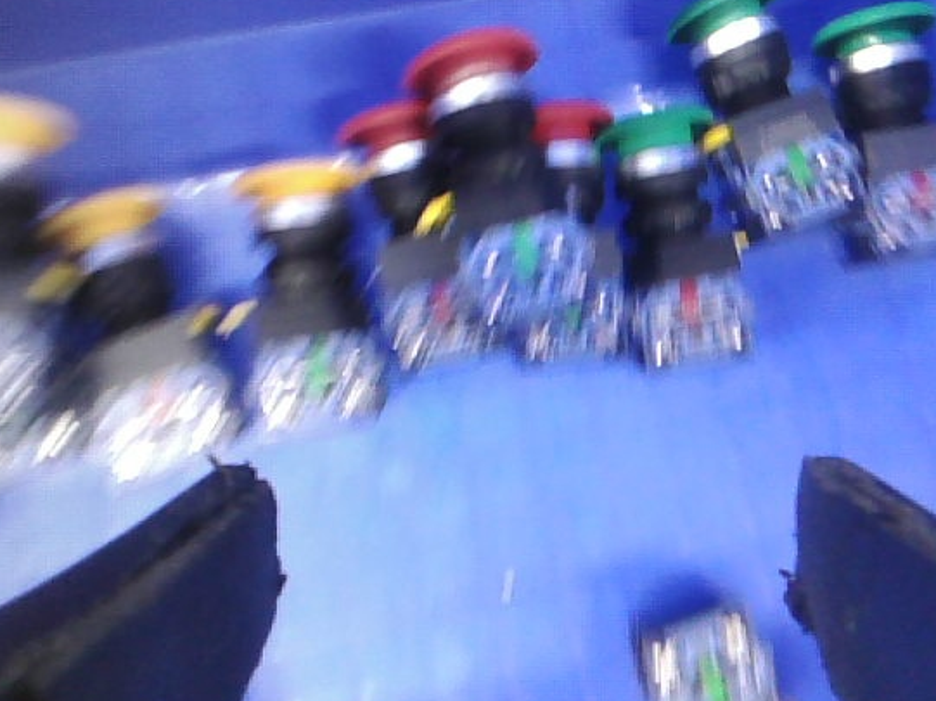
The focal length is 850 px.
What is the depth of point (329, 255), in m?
0.245
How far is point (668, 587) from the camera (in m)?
0.269
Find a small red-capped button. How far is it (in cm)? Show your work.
Location: (478, 51)
Edges: (405, 77), (533, 41)
Size in the image = √((533 − 405)² + (77 − 41)²) = 133 px
Actual size ≈ 3.6 cm
Depth = focal length × actual size / size in the image = 850 × 3.6 / 133 = 23.0 cm
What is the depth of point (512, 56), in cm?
23.0
